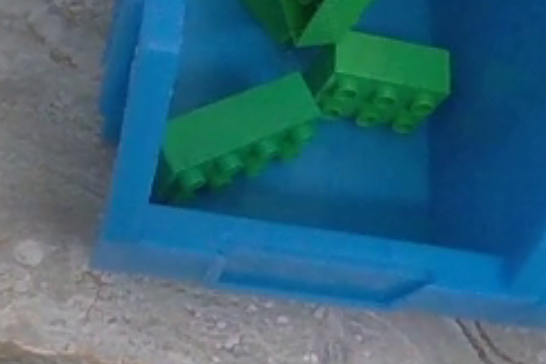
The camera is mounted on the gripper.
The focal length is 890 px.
Input: Does the green lego at 366,80 measure wider than 2.4 in?
Output: no
Input: Which way does the green lego at 366,80 need to move, left or right, to be horizontally centred in the photo?
Output: left
